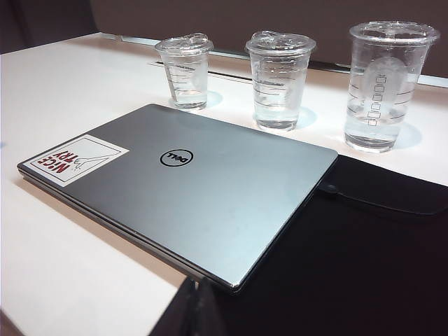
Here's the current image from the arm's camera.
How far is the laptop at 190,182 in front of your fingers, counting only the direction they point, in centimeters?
21.7cm along the approach axis.
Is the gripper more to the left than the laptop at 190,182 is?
no
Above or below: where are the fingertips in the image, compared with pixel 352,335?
The fingertips appear above pixel 352,335 in the image.
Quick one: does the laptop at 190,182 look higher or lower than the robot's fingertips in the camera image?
The laptop at 190,182 is higher in the camera image.
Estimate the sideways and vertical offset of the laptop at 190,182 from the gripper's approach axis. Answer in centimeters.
The gripper should go 3.6cm to the left and 10.9cm down.
